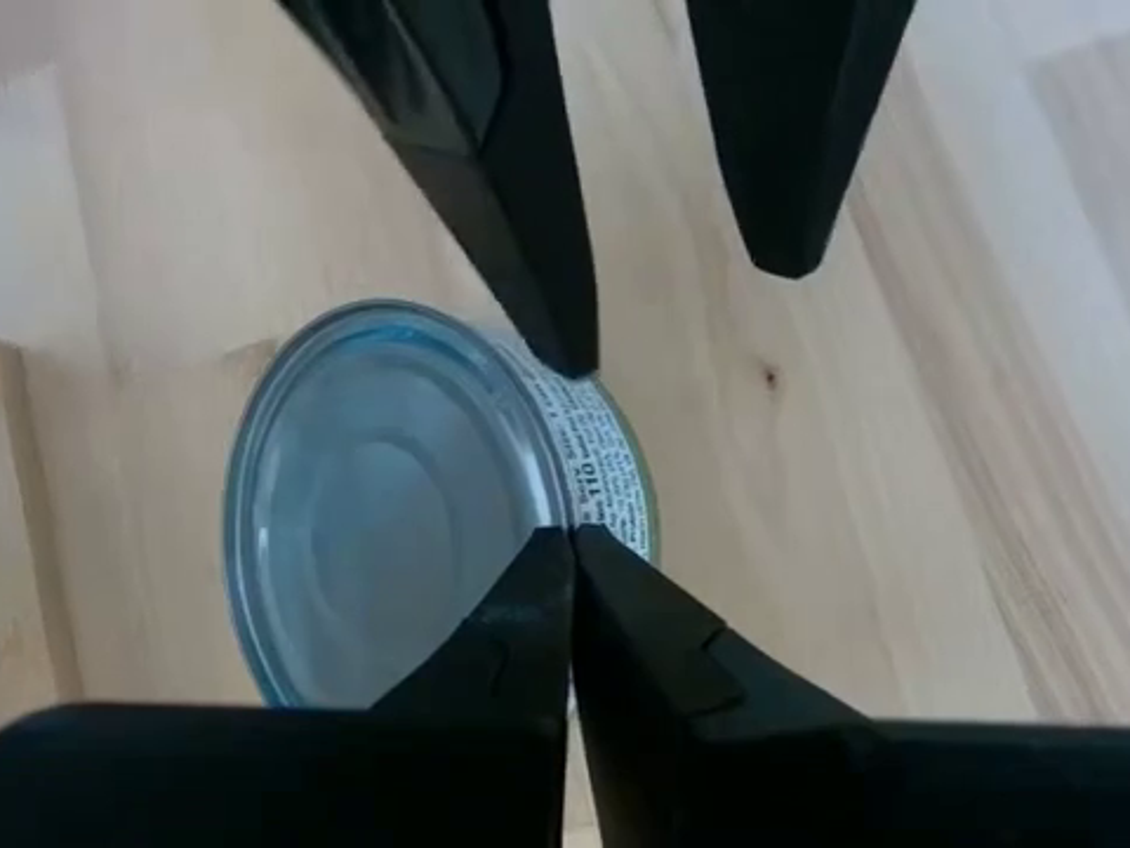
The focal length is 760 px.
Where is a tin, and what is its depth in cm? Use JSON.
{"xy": [422, 448], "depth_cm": 12.4}
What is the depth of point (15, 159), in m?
0.211
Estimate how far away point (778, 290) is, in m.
0.175
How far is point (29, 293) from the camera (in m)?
0.204
